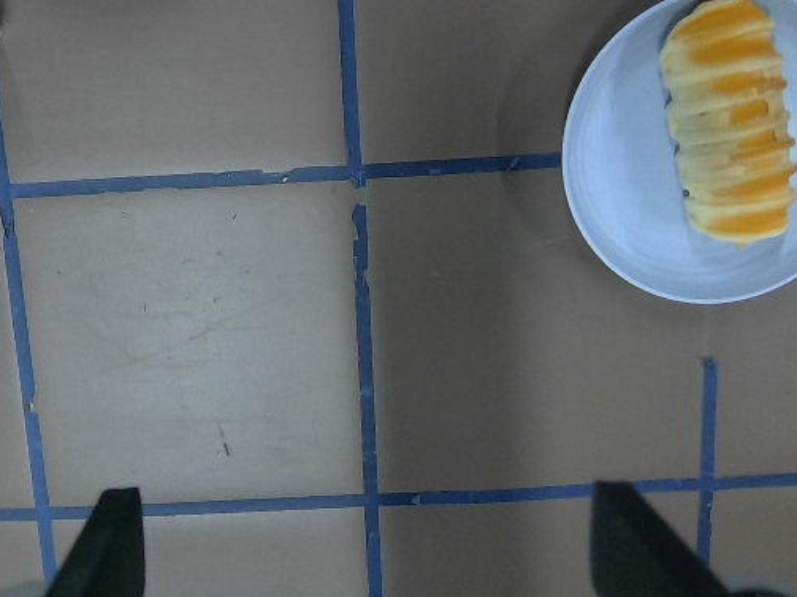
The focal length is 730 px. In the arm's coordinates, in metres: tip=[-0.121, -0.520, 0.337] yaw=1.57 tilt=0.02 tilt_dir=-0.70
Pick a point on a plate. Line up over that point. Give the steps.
Plate: pixel (618, 190)
Going straight down, the gripper lands at: (331, 258)
Gap right in the picture ~ 0.192 m
Gap up in the picture ~ 0.042 m
Picture right, in the arm's axes = (cos(yaw), sin(yaw)) = (cos(1.57), sin(1.57)) = (0.001, 1.000)
Picture up, in the arm's axes = (-sin(yaw), cos(yaw)) = (-1.000, 0.001)
Move = gap right * picture right + gap up * picture up = 0.192 * (0.001, 1.000) + 0.042 * (-1.000, 0.001) = (-0.042, 0.192) m
New position = tip + move = (-0.121, -0.520) + (-0.042, 0.192) = (-0.163, -0.328) m
Distance to move = sqrt((-0.042)**2 + 0.192**2) = 0.197 m
Lined up before the move (within 0.02 m)? 0.197 >= 0.02, so no
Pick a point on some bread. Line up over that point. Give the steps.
Bread: pixel (731, 119)
Going straight down, the gripper lands at: (331, 258)
Gap right in the picture ~ 0.239 m
Gap up in the picture ~ 0.087 m
Picture right, in the arm's axes = (cos(yaw), sin(yaw)) = (cos(1.57), sin(1.57)) = (0.001, 1.000)
Picture up, in the arm's axes = (-sin(yaw), cos(yaw)) = (-1.000, 0.001)
Move = gap right * picture right + gap up * picture up = 0.239 * (0.001, 1.000) + 0.087 * (-1.000, 0.001) = (-0.087, 0.239) m
New position = tip + move = (-0.121, -0.520) + (-0.087, 0.239) = (-0.208, -0.281) m
Distance to move = sqrt((-0.087)**2 + 0.239**2) = 0.254 m
Lined up before the move (within 0.02 m)? 0.254 >= 0.02, so no
